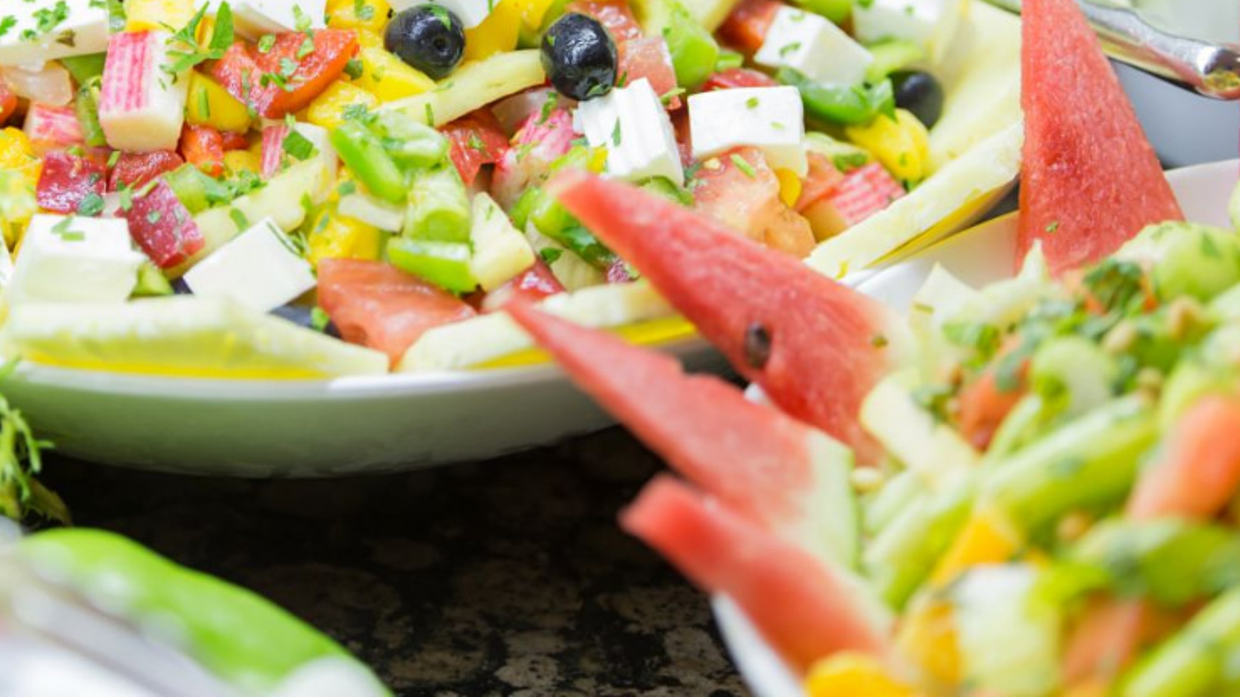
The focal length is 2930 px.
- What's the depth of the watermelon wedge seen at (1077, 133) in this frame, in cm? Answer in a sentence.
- The depth of the watermelon wedge seen at (1077, 133) is 67.6 centimeters.
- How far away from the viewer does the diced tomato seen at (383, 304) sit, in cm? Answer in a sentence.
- The distance between the lens and the diced tomato seen at (383, 304) is 67.8 centimeters.
